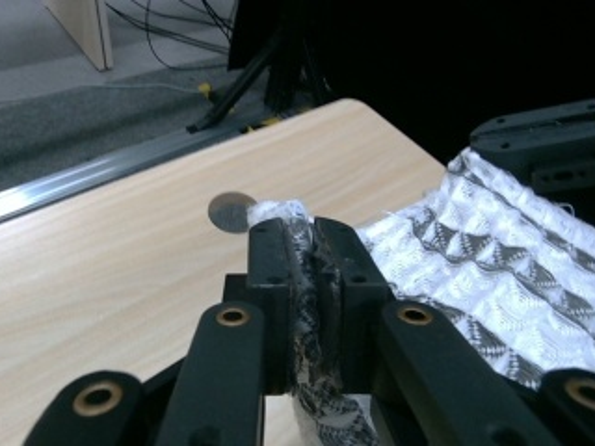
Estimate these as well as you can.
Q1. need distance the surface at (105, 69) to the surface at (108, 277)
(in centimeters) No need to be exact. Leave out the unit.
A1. 148

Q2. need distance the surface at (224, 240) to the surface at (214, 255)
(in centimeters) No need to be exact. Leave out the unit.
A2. 2

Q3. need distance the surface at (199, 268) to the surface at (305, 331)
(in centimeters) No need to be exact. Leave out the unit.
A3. 25

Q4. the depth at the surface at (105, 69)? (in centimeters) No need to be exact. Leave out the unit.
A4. 149

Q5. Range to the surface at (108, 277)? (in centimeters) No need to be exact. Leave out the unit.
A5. 30

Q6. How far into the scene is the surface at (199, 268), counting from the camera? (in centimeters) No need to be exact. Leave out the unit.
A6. 33

